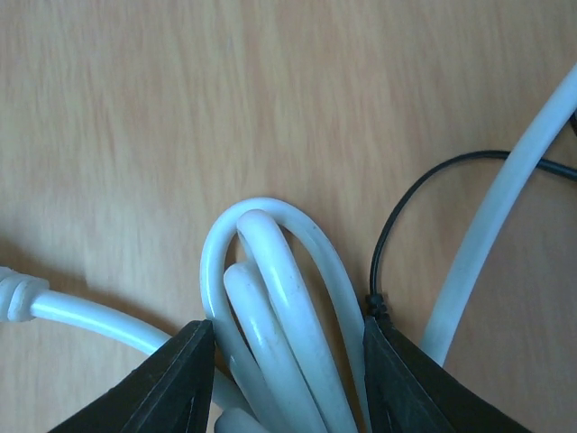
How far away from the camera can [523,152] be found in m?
0.102

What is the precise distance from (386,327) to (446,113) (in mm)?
67

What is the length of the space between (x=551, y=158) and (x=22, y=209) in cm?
16.1

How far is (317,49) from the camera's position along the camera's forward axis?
4.31 inches

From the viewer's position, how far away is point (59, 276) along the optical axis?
0.105 metres

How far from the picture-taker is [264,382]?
0.283 ft

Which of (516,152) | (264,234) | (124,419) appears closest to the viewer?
(124,419)

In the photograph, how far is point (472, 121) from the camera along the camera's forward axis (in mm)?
108

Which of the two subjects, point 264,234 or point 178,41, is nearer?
point 264,234

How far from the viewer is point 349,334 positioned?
9.2cm

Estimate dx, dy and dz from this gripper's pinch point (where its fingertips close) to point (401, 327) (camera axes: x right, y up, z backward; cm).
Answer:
(3.3, 0.1, -0.8)

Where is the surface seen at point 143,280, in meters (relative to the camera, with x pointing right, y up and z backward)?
(-0.042, -0.020, -0.104)

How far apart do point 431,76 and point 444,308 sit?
0.228 ft

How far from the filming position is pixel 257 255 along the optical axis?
82 mm

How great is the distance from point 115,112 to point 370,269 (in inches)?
3.57

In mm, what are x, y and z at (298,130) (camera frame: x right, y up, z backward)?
(4, 25, -108)

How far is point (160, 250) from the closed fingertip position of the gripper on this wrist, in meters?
0.045

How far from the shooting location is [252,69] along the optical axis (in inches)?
4.29

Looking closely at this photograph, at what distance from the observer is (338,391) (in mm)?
80

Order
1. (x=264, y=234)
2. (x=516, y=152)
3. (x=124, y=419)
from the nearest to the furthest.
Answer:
(x=124, y=419) → (x=264, y=234) → (x=516, y=152)

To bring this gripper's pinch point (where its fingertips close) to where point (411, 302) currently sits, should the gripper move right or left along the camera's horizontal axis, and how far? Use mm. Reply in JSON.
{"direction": "right", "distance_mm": 36}

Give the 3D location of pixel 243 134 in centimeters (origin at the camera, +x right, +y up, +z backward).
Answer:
(-1.3, 2.4, -10.8)

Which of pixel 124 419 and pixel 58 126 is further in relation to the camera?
pixel 58 126

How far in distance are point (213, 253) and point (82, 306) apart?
39 mm

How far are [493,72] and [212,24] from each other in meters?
0.089
